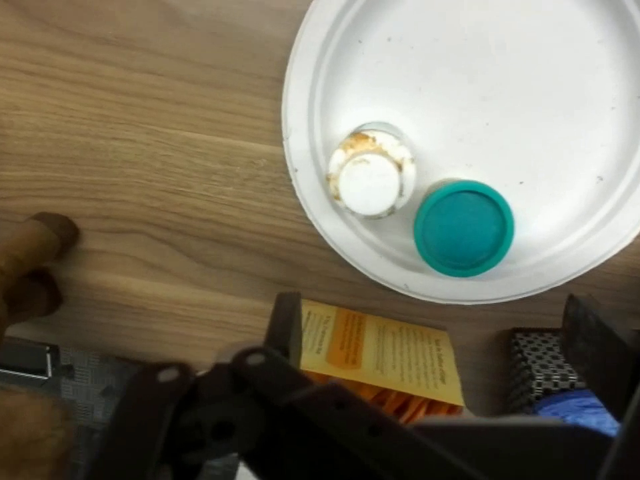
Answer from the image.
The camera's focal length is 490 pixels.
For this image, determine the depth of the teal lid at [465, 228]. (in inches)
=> 10.0 in.
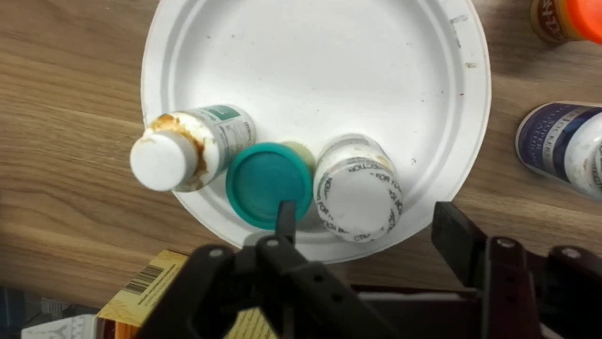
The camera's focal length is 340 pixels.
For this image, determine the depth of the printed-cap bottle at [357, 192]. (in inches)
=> 6.3 in.
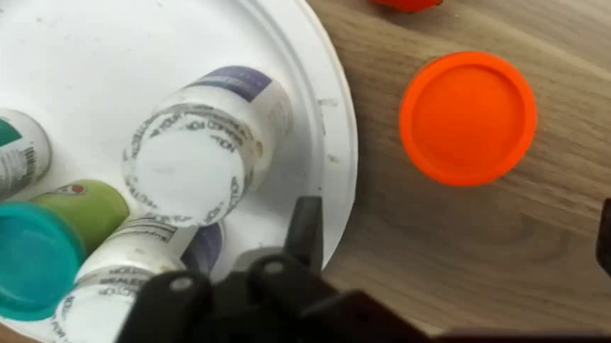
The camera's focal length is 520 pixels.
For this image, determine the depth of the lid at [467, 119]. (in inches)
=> 7.5 in.
